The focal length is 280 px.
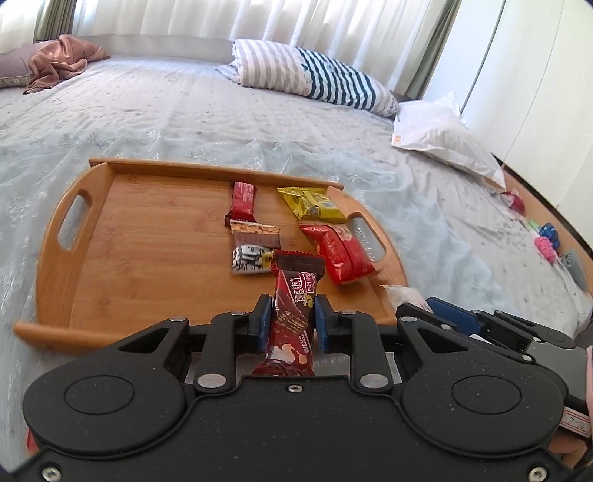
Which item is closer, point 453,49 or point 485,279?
point 485,279

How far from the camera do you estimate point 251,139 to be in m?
0.485

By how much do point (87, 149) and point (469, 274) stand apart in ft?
2.047

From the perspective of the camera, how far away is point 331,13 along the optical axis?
1206 mm

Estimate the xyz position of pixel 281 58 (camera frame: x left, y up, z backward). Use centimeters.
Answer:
(6.0, 74.1, -100.6)

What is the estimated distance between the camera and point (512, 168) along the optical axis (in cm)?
98.2

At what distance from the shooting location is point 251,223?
0.293 metres

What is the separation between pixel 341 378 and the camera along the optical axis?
0.204 feet

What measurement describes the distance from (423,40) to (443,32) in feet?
0.535

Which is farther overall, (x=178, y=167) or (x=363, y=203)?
(x=363, y=203)

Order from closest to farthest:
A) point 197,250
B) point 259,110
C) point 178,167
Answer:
point 197,250 < point 178,167 < point 259,110

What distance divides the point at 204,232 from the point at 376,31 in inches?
67.76

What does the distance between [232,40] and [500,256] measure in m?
1.515

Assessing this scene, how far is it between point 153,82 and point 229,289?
32.27 inches

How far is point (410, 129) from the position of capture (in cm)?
100.1

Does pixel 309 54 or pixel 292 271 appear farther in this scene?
pixel 309 54

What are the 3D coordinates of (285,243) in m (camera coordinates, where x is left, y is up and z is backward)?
(0.011, -0.010, -0.300)

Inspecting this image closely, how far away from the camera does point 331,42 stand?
52.77 inches

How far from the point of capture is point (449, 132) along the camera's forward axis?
2.843 ft

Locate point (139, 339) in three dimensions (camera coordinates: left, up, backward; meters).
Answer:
(0.054, -0.036, -0.079)

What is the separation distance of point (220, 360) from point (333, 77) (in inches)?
52.49

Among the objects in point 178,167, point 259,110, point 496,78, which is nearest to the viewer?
point 178,167

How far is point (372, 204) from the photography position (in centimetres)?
43.3
